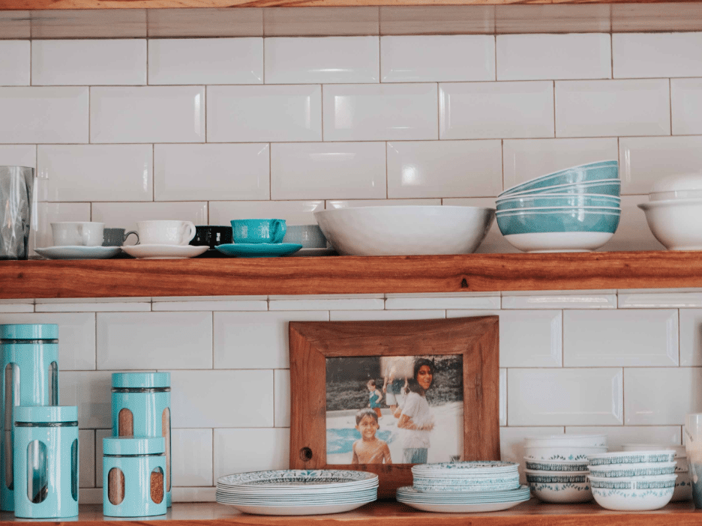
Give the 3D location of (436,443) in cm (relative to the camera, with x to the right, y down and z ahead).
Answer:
(16, 34, 256)

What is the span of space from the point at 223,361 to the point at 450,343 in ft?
1.39

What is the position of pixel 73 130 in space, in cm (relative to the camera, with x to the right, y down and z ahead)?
(-52, -25, 265)

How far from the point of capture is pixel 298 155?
262 centimetres

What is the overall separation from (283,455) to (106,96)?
751mm

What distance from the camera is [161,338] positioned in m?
2.61

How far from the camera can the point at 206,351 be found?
102 inches

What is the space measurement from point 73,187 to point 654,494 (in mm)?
1213

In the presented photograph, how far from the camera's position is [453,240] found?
2336 millimetres

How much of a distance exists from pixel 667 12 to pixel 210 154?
88 cm

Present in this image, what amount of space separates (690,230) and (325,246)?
633 mm

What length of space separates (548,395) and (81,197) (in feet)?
3.12

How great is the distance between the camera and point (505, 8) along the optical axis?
234 cm

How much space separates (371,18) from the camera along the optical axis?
2.44 m

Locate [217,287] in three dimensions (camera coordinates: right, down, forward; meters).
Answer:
(-0.22, 0.04, 2.32)

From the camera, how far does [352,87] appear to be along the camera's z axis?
2625 mm

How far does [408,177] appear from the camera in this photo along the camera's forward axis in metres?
2.61

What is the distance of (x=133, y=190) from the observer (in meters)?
2.64
